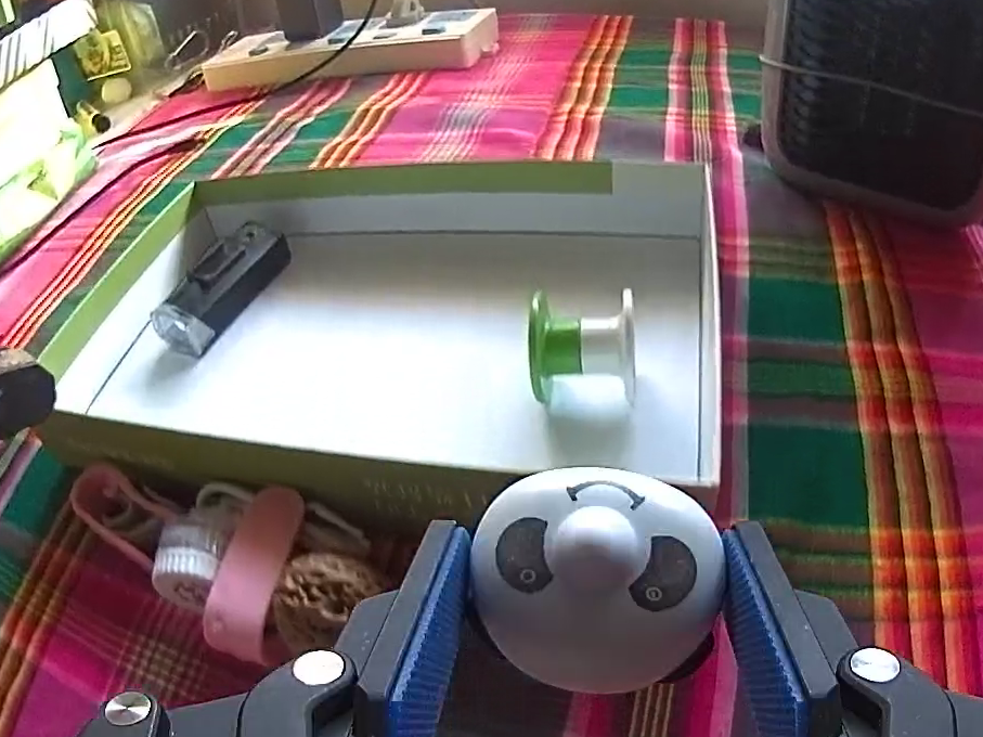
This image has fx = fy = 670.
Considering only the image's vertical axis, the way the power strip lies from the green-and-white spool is up.
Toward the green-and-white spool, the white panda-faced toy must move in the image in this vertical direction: up.
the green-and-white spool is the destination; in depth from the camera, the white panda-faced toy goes farther
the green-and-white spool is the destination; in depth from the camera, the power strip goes closer
